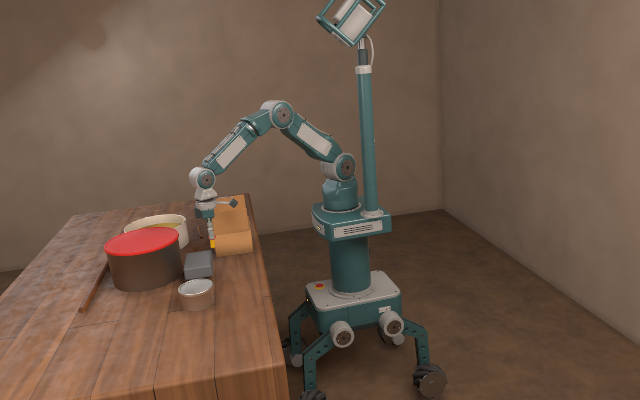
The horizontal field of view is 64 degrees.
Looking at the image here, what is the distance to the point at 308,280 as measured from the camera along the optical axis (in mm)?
3384

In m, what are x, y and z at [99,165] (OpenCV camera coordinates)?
(-1.683, -0.263, 3.904)

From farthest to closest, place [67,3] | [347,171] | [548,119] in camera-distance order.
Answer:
[67,3], [548,119], [347,171]

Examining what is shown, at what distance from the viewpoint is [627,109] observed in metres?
2.293

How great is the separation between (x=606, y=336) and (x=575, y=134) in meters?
1.024

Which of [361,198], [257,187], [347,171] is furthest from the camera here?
[257,187]

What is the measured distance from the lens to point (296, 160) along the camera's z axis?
4.180 meters

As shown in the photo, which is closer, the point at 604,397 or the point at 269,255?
the point at 604,397

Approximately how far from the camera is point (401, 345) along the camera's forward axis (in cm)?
258.0

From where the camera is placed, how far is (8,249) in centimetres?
394.7

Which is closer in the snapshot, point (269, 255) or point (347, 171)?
point (347, 171)

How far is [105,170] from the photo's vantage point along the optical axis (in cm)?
392.2

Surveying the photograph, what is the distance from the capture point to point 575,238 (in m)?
2.774

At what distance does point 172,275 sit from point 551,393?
1632mm

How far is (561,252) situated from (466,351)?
903 millimetres

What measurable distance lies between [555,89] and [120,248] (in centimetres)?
234.5

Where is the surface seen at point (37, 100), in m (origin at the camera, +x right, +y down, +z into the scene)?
(-2.045, -0.720, 3.702)

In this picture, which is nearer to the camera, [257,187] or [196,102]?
[196,102]

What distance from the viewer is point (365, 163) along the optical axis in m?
1.906

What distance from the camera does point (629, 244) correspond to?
7.840 feet

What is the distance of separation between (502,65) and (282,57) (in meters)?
1.621

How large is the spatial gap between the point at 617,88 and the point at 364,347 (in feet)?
5.611

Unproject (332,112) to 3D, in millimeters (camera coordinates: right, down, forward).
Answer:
(101, -706, 4128)
